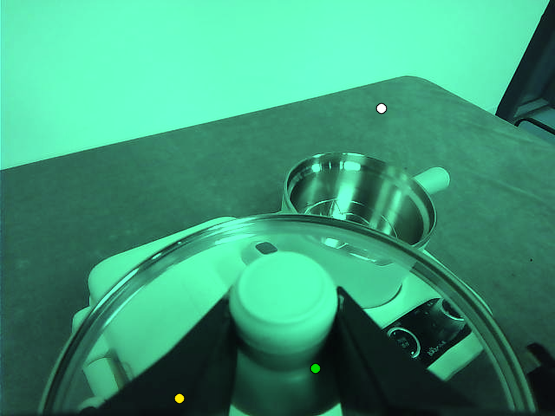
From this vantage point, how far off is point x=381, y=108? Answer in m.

That's 0.876 metres.

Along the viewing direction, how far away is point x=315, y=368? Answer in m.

Estimated at 0.109 metres.

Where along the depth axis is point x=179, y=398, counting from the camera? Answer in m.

Around 0.070 metres.

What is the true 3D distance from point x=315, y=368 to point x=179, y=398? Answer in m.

About 0.048 metres.

